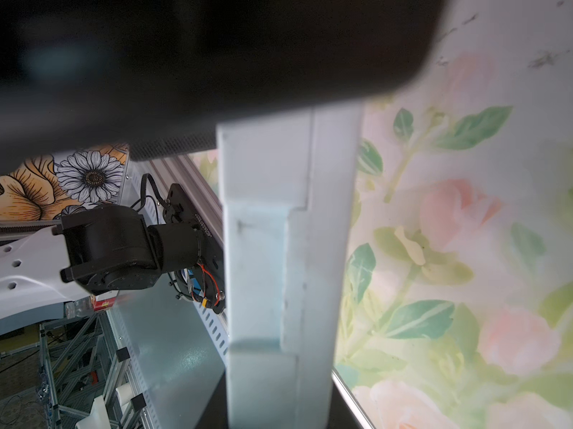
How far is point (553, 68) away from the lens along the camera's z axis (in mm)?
137

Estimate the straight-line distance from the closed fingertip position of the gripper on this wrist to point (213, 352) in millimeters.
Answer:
294

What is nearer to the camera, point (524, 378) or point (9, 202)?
point (524, 378)

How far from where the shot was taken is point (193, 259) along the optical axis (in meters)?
0.313

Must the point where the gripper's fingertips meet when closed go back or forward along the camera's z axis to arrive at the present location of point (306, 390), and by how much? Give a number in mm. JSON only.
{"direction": "back", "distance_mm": 37}

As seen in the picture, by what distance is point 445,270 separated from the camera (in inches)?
6.69

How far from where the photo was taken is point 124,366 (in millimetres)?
564

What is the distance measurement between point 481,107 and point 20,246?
375 mm

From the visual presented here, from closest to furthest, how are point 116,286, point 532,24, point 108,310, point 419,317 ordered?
point 532,24, point 419,317, point 116,286, point 108,310

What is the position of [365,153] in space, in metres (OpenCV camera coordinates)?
(0.063, -0.045, 0.199)

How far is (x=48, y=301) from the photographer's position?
0.674ft

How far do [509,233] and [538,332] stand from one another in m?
0.055

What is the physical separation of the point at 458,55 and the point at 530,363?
17.9 cm

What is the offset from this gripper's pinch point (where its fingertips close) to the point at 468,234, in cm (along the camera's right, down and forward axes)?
(12.2, -4.2, 6.8)

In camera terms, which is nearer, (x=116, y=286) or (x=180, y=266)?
(x=116, y=286)

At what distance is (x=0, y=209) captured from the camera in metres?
0.421

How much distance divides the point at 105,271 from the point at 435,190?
0.290 meters

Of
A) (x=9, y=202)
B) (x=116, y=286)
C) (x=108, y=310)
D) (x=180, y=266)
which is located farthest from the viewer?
(x=108, y=310)

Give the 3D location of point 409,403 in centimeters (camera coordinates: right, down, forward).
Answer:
(9.6, 13.8, 18.7)

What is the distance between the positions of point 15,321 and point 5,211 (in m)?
0.375

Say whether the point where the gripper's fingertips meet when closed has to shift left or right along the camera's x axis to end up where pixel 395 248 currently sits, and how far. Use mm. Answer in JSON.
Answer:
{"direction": "right", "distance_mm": 88}

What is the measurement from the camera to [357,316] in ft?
0.688

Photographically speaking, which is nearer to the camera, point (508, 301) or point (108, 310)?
point (508, 301)

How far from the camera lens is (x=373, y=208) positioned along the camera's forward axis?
198 mm

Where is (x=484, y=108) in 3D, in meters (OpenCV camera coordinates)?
(0.119, -0.059, 0.154)

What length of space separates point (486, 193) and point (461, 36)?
3.66 inches

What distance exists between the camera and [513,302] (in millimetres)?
149
